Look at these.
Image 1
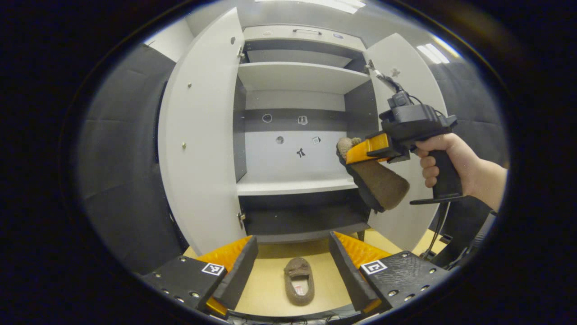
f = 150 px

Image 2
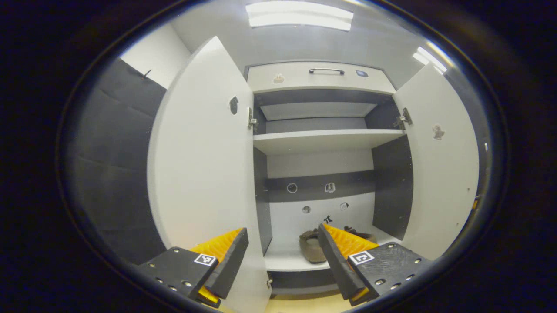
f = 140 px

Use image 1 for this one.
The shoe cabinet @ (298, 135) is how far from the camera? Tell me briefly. The shoe cabinet @ (298, 135) sits 61.5 centimeters from the camera.
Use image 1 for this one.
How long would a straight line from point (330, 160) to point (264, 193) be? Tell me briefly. The distance separating point (330, 160) and point (264, 193) is roughly 38.6 centimeters.
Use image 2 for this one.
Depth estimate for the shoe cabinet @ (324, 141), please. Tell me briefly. The camera is separated from the shoe cabinet @ (324, 141) by 33.4 centimeters.
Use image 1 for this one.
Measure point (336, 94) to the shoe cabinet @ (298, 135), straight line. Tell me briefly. Point (336, 94) and the shoe cabinet @ (298, 135) are 30.3 centimeters apart.
